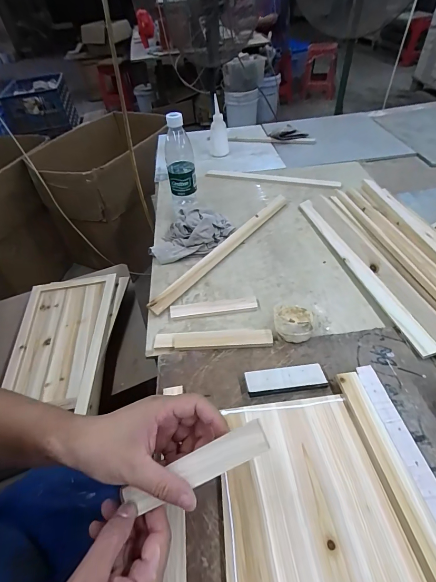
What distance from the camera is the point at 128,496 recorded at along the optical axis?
29.8 centimetres

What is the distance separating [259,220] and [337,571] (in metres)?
0.605

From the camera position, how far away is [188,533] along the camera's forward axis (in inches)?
13.01

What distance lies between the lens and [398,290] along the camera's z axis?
51.8 centimetres

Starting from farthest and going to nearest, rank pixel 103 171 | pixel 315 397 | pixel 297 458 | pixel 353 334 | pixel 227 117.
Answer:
pixel 227 117
pixel 103 171
pixel 353 334
pixel 315 397
pixel 297 458

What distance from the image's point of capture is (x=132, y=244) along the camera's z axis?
1463mm

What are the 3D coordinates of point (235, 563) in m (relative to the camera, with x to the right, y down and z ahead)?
(0.018, 0.274, 0.307)

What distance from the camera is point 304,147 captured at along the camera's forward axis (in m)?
1.006

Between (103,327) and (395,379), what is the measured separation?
710mm

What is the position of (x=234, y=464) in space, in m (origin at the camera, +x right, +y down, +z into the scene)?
(0.014, 0.153, 0.270)

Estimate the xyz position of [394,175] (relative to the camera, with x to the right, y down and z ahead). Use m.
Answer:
(0.491, -0.320, 0.847)

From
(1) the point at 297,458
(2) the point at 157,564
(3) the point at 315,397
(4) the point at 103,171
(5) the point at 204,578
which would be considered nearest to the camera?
(2) the point at 157,564

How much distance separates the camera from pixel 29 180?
4.526ft

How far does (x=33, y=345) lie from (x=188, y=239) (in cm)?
51.1

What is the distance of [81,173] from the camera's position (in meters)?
1.219

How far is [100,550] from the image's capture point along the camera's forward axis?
257 millimetres

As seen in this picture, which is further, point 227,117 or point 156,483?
point 227,117

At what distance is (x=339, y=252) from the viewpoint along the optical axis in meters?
0.622

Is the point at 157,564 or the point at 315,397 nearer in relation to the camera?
the point at 157,564

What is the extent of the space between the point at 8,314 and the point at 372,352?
1.039 m

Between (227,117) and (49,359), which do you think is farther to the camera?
(227,117)

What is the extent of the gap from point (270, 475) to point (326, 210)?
0.557 metres

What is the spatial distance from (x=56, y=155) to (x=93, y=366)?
3.767 feet
